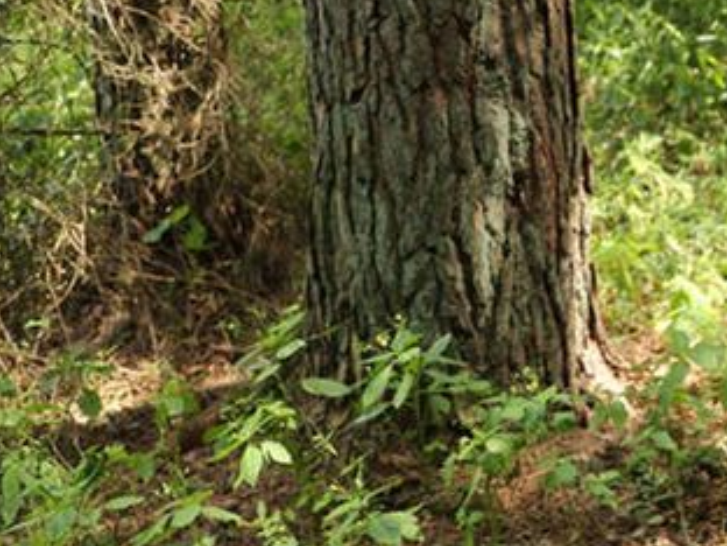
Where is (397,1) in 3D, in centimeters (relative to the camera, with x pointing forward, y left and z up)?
(431, -11, 87)

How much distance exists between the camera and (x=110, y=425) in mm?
5415

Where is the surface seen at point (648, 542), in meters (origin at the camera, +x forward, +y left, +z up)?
(4.07, -0.87, -0.83)

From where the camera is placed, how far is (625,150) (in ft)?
21.0

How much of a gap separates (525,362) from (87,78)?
2.50m

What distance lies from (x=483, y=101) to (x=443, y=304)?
0.68m

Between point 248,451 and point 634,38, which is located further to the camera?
point 634,38

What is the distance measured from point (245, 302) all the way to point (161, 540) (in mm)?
1855

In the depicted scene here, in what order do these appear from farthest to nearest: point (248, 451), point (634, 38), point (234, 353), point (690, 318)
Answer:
point (634, 38) > point (234, 353) > point (690, 318) > point (248, 451)

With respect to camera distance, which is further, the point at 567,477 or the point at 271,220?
the point at 271,220

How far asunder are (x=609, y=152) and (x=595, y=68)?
0.74 m

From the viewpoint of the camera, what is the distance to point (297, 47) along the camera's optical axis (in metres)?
6.26

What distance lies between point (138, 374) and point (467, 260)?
6.35ft

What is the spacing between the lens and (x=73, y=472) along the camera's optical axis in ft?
14.6

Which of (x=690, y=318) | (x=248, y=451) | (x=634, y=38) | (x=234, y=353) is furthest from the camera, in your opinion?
(x=634, y=38)

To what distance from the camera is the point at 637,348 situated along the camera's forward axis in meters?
5.09

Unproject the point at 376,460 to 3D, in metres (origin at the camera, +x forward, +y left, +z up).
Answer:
(4.47, -0.05, -0.61)

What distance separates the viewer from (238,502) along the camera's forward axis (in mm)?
4582

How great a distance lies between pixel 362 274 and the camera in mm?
4537

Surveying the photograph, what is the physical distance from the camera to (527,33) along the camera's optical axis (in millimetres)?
4364

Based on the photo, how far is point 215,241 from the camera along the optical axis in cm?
612

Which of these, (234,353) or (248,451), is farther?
(234,353)

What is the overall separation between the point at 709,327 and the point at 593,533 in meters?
0.96
